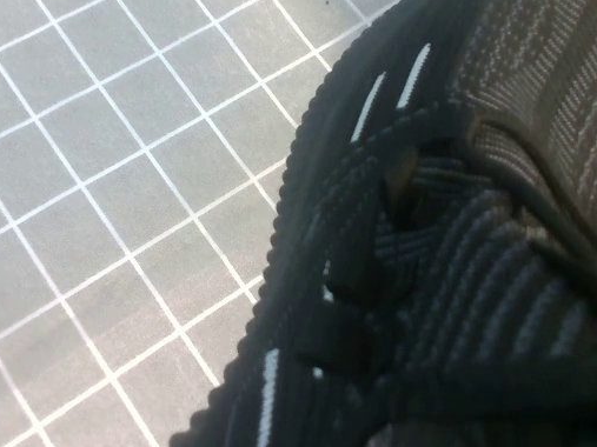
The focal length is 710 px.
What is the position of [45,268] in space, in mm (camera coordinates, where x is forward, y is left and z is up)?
(363, 128, -23)

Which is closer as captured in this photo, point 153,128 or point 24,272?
point 24,272

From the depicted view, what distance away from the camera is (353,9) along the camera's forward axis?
438mm

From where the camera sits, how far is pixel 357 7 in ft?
1.44

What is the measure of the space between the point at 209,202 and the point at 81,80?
0.336 ft

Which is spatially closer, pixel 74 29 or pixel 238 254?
pixel 238 254

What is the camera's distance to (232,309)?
0.37m

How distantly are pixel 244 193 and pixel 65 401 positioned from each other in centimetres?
13.8

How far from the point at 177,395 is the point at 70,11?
0.23 meters

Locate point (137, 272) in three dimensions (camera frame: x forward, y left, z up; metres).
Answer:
(0.367, 0.083, -0.025)

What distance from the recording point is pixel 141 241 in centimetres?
37.3

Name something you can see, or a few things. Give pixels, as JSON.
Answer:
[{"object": "shoe", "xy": [468, 193]}]

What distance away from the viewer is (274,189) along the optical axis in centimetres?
39.0

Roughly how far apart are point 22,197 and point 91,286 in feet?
0.20

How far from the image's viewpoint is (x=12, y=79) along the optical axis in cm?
39.6

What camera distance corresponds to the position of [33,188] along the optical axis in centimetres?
37.6

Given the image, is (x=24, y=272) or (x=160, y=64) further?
(x=160, y=64)

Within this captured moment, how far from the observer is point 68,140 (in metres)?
0.39
